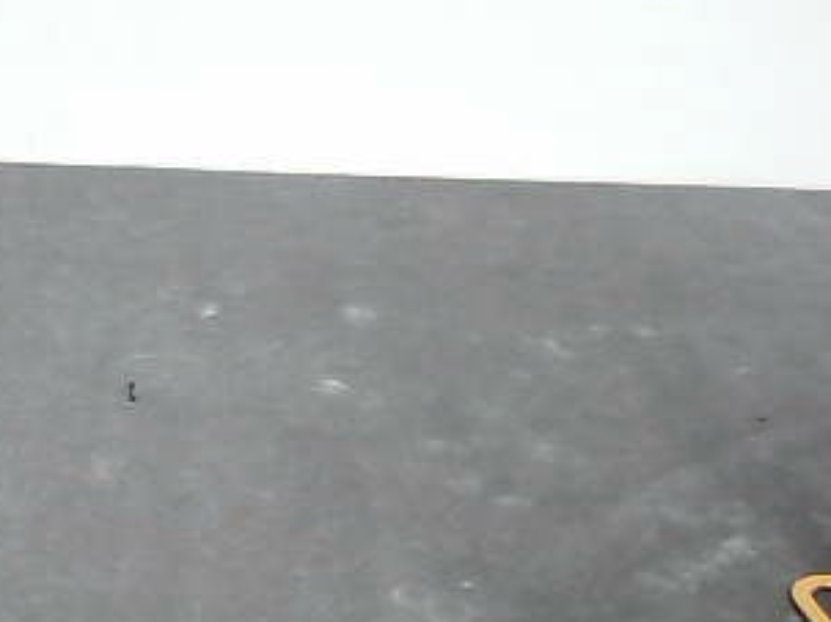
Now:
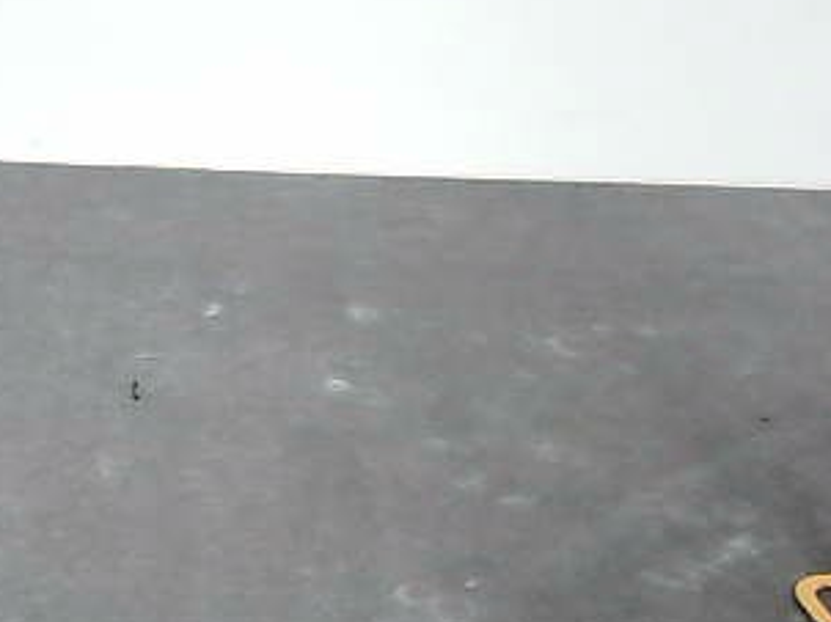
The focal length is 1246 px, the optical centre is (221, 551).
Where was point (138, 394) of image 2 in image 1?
[135, 396]
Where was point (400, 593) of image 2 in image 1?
[396, 594]
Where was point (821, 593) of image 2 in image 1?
[817, 593]
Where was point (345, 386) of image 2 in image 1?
[341, 387]
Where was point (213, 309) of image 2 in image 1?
[210, 310]
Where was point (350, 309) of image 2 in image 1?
[347, 310]
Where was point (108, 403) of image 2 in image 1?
[105, 404]
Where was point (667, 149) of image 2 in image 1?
[664, 149]
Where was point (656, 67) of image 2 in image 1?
[653, 67]
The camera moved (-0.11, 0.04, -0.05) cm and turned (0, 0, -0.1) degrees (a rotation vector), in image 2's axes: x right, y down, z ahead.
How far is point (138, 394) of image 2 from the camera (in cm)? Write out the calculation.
In image 1: (135, 396)
Lens distortion: small
Corrected for the turn = (135, 396) rotated by (0, 0, 0.1) degrees = (135, 396)
Shift in x = 135 - 138 = -3 px, too small to triangulate
Estimated depth ≈ 47.5 cm
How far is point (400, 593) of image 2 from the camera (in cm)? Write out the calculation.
In image 1: (396, 594)
Lens distortion: small
Corrected for the turn = (396, 594) rotated by (0, 0, 0.1) degrees = (396, 594)
Shift in x = 396 - 400 = -4 px, too small to triangulate
Estimated depth ≈ 37.0 cm
